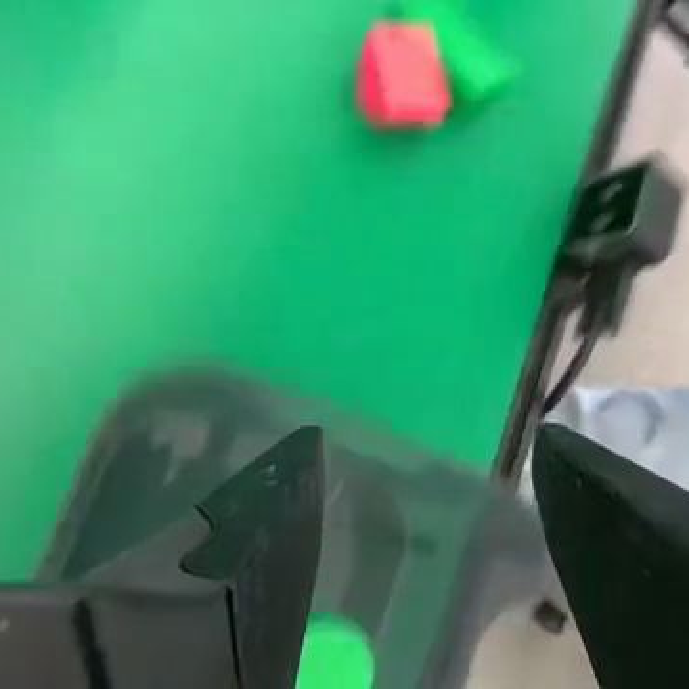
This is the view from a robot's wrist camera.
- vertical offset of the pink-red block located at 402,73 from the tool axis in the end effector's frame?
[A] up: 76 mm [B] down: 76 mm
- [A]
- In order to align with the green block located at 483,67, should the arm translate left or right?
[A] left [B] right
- [B]
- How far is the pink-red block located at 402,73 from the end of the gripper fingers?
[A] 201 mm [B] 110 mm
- [A]
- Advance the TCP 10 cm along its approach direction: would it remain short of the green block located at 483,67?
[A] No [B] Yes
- [B]
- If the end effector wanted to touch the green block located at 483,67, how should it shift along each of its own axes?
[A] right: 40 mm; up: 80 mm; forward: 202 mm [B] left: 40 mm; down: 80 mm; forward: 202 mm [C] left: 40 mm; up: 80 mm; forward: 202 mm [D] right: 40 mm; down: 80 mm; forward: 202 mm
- [A]
